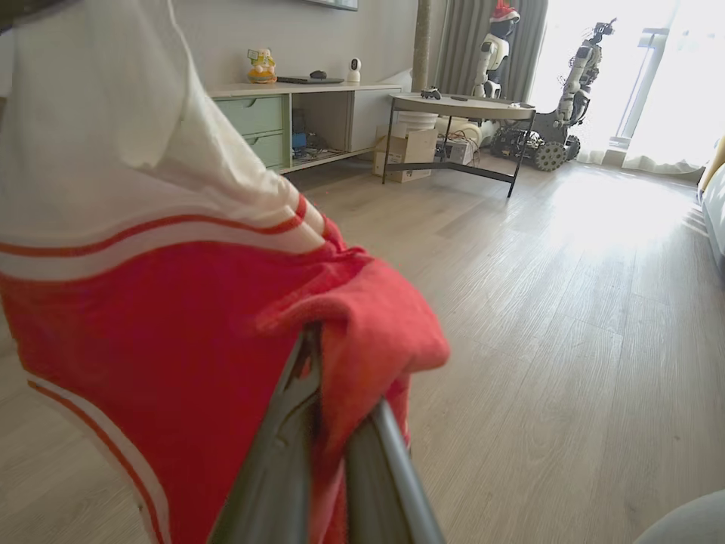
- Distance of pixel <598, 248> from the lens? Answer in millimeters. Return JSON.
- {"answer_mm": 1723}
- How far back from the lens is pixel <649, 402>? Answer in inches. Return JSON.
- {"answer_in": 36.0}
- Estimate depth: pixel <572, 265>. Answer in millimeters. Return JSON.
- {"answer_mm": 1541}
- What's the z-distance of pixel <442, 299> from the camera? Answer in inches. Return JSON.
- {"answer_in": 48.5}
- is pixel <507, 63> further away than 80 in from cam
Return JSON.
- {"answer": true}
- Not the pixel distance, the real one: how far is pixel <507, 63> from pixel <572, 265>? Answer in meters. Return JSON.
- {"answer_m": 2.647}
